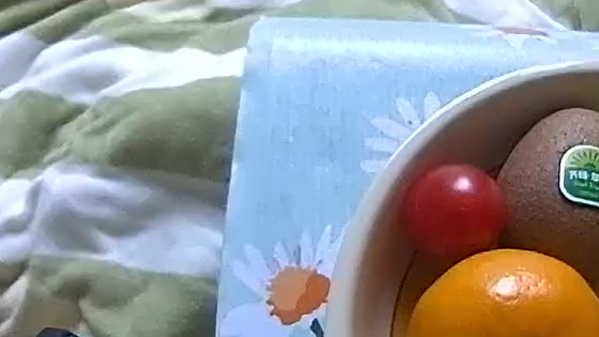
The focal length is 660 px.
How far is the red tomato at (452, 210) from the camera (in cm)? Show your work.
True size ≈ 3.0 cm
Edge pixels: (404, 227), (502, 194)
Apparent size = sqrt((502 - 404)^2 + (227 - 194)^2) = 103 px
Distance = focal length * true size / apparent size = 660 * 3.0 / 103 = 19.2 cm
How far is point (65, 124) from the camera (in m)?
0.45
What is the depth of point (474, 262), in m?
0.17
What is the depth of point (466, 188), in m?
0.19
